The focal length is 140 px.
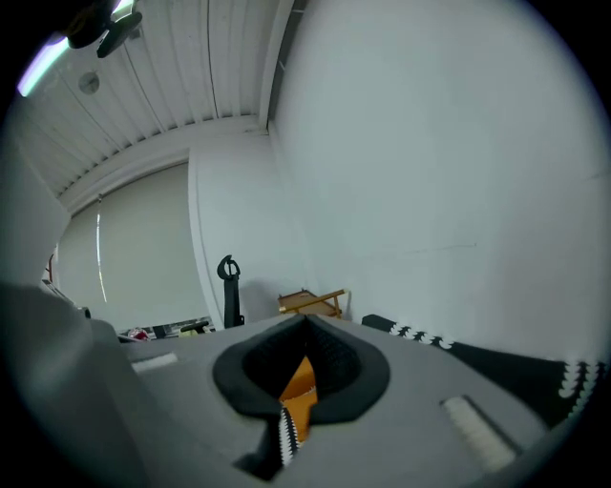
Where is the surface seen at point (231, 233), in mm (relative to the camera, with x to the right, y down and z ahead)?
(-723, -112, 1328)

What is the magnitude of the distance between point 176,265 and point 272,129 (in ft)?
6.388

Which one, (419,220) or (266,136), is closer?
(419,220)

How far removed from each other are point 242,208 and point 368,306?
4.505 ft

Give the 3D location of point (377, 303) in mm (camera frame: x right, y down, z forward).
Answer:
(312, 257, 568)

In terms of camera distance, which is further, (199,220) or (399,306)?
(199,220)

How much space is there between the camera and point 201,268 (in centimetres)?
121.4

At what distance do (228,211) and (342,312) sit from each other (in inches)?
53.26

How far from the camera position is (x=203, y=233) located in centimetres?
125.8

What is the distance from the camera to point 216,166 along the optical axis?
1.355m

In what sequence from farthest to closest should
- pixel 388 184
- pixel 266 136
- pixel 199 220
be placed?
pixel 266 136 → pixel 199 220 → pixel 388 184

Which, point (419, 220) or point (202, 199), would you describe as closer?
point (419, 220)

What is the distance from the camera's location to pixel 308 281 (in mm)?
1391

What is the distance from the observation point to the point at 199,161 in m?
1.300

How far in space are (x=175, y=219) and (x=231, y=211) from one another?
0.750 meters

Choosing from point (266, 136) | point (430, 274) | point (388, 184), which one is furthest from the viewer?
point (266, 136)

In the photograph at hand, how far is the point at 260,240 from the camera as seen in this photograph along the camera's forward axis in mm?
1388

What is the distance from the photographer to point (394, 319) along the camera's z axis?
0.478 metres

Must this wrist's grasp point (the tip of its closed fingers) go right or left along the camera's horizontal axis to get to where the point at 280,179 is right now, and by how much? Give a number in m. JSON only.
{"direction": "left", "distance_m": 0.274}

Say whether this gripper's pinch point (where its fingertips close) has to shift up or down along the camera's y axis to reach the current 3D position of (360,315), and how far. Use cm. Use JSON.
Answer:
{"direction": "down", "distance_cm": 32.0}

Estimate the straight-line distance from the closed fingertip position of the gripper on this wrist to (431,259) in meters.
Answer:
0.419

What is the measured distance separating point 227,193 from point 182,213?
2.031ft

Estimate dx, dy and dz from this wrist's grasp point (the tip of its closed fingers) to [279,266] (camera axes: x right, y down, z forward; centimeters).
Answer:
(-25.1, 16.3, 129.5)

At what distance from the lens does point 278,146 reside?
57.76 inches

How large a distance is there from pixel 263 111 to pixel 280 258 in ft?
5.609

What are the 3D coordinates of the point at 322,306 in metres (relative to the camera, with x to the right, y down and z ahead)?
(0.104, 0.391, 0.870)

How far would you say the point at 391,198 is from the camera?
1.368ft
